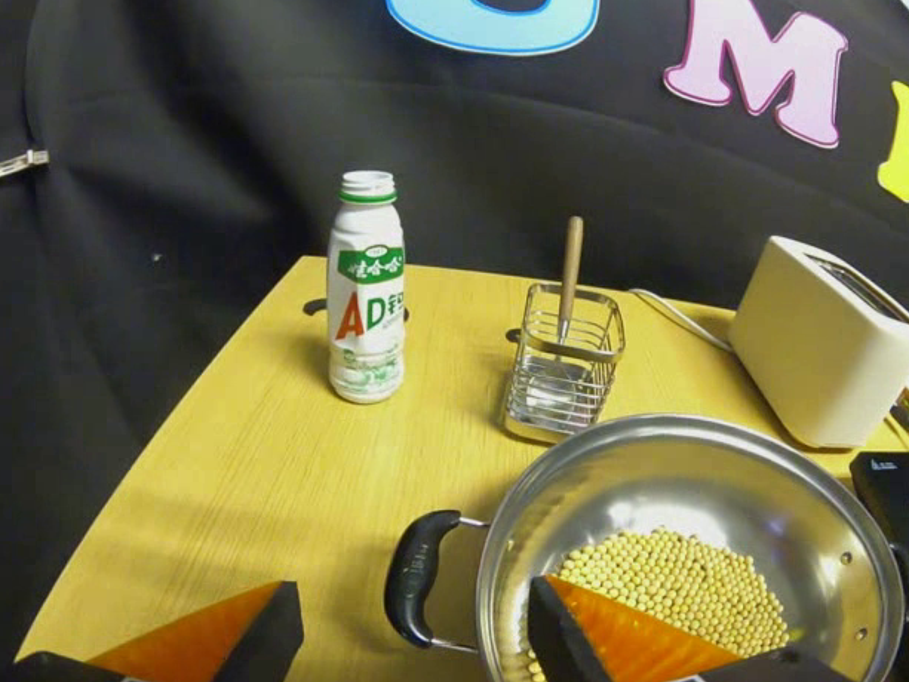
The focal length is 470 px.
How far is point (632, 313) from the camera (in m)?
0.55
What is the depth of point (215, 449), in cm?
32.2
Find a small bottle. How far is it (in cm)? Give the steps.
Location: (365, 234)
Opposite edges: (328, 286), (404, 286)
Apparent size = 404 - 328 = 76 px
Actual size ≈ 5.4 cm
Depth = focal length * actual size / apparent size = 470 * 5.4 / 76 = 33.4 cm
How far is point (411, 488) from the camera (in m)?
0.31
